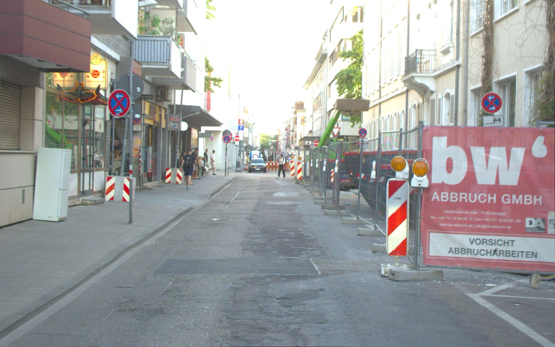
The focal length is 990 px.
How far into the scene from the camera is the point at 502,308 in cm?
1070

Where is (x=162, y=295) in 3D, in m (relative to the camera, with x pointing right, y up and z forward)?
(-1.32, -1.46, 11.57)

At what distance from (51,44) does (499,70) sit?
16.5 metres

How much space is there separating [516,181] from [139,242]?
767 cm

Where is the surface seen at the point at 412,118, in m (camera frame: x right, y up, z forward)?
(6.92, 2.59, 49.94)

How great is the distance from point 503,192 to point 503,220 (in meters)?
0.35

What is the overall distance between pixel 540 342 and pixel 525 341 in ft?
0.51

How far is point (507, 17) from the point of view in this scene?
30.0m

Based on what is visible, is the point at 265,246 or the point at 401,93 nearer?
the point at 265,246

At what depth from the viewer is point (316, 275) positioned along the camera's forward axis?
13.5 m

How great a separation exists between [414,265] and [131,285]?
4752mm

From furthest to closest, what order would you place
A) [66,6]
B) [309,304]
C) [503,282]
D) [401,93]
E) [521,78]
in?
[401,93], [521,78], [66,6], [503,282], [309,304]

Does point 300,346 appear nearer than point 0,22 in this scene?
Yes

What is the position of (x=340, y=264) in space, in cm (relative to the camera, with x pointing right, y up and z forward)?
(97, -140, 1481)

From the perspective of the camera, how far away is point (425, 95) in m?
45.0

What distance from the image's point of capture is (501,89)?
99.1 feet

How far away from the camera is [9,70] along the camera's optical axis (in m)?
17.5

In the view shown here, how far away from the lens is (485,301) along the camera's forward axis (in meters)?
11.3

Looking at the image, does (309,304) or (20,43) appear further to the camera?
(20,43)

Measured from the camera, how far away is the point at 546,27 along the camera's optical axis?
83.4 feet

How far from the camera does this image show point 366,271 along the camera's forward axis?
45.6ft

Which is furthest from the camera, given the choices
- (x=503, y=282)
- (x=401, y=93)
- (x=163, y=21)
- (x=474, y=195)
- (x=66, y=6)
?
(x=401, y=93)

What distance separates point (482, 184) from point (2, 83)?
8885mm
